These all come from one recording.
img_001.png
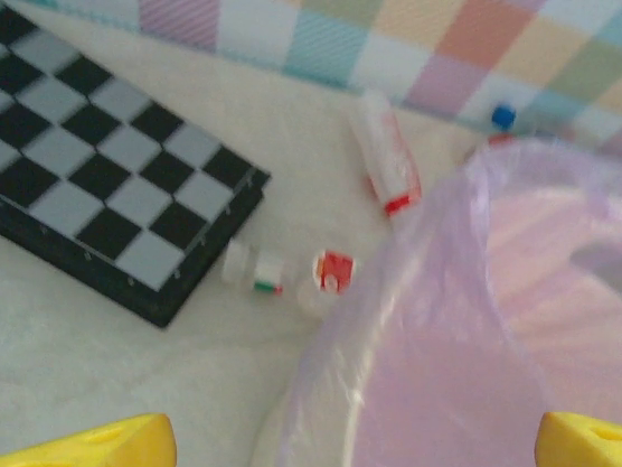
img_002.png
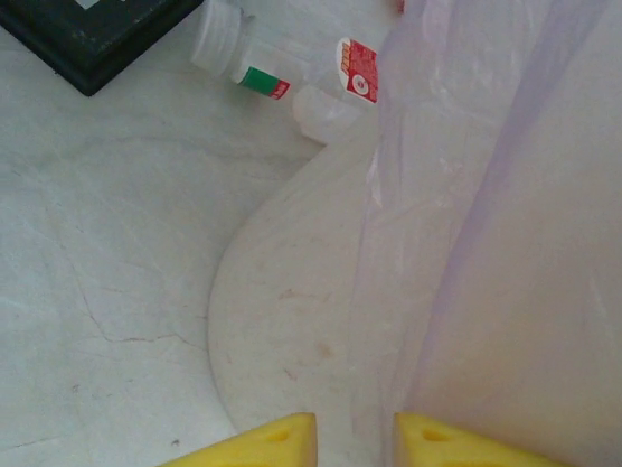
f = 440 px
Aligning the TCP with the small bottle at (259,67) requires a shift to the left.
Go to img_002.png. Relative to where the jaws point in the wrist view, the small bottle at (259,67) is 7cm up.
